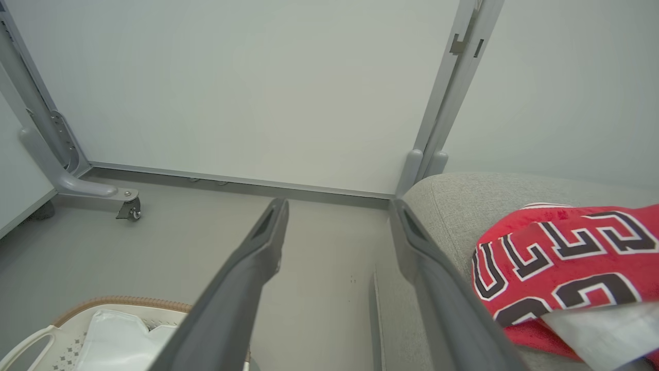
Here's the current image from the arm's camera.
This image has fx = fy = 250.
distance from point (539, 52) to the seat @ (463, 201), in mm? Leave out the unit. Answer: 423
Out of point (579, 45) and the seat @ (463, 201), which is closer in? Answer: seat @ (463, 201)
Estimate how far from the lens point (212, 95) is. In mm, please. Leave out the unit. Answer: 600
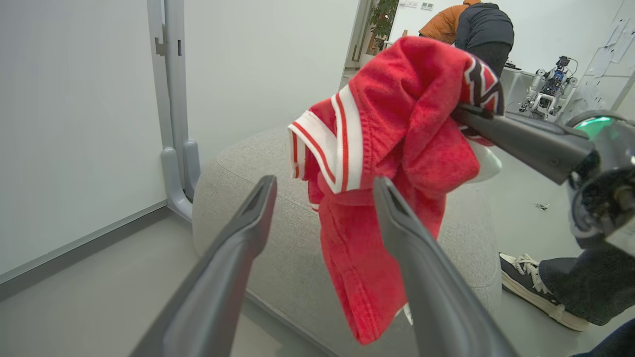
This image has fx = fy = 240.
distance from the hanging garment @ (392, 163) to point (57, 243), in mm? Leave out the unit. Answer: 707
Out of the hanging garment @ (392, 163) and point (323, 81), which is closer in? Answer: hanging garment @ (392, 163)
Estimate how far from the lens point (80, 132) is. In mm, please. Leave out the unit. Answer: 455
